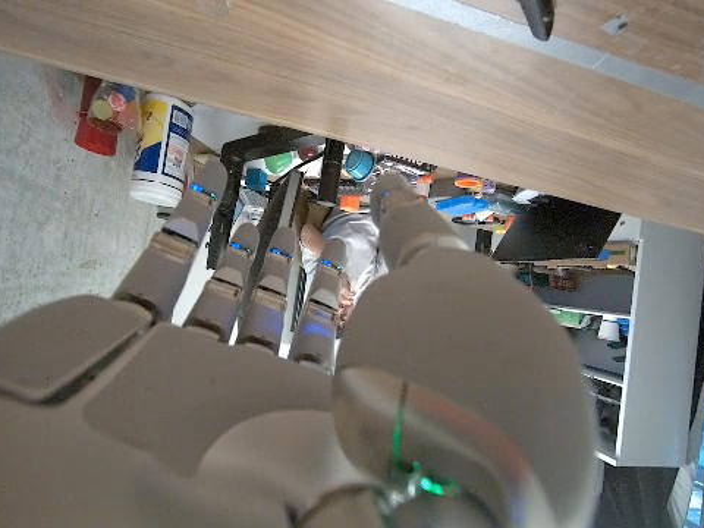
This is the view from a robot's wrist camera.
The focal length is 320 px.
Prompt: Is it more than 60 centimeters from the camera to the spot at pixel (129, 172)?
Response: yes

Prompt: Is it more than 10 centimeters from the camera to the spot at pixel (587, 25)?
Response: yes

Prompt: Is it more than 17 centimeters from the camera to the spot at pixel (550, 46)?
Response: yes

